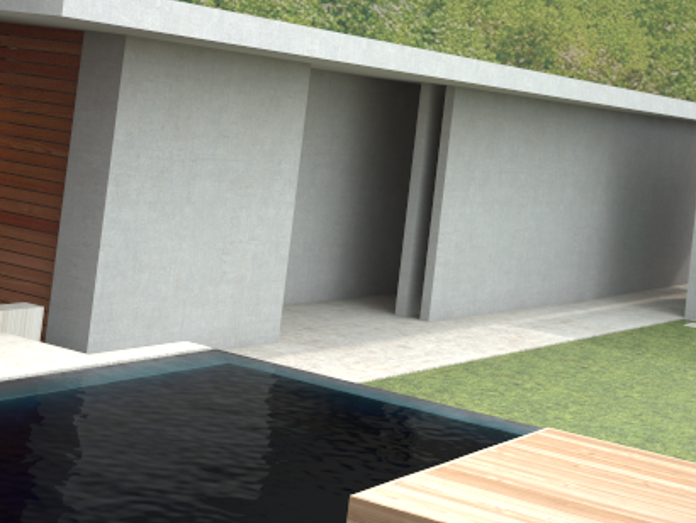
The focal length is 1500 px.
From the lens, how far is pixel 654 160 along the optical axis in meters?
26.8

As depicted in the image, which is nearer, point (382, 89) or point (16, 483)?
point (16, 483)

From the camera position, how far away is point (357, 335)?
17.5 meters

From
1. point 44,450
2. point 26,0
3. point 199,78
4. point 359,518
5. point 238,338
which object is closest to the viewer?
point 359,518

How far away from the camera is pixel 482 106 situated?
20.0 meters

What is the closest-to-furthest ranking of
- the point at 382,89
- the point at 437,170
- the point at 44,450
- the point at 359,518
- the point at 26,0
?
the point at 359,518 → the point at 44,450 → the point at 26,0 → the point at 437,170 → the point at 382,89

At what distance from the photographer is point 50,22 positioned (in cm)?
1198

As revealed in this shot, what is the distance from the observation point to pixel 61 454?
810 cm

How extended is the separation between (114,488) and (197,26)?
4.64 metres

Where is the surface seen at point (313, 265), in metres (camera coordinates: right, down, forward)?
(-0.45, 0.05, 19.67)

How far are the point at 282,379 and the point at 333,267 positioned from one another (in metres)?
9.19

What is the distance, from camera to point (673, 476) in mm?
8538

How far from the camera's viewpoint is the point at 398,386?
14.7 m

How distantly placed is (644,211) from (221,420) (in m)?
18.3

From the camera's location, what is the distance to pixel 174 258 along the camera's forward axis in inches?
558

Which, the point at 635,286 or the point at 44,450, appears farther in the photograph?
the point at 635,286

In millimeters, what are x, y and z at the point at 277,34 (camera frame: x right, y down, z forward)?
(-572, -1855, 12301)

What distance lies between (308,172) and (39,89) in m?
5.49

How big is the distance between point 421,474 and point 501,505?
504 millimetres

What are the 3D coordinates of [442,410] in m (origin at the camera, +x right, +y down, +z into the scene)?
(0.63, 0.99, 10.73)

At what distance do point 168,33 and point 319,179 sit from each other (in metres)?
8.60

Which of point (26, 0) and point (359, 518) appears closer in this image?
point (359, 518)

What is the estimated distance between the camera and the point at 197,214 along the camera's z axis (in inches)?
567
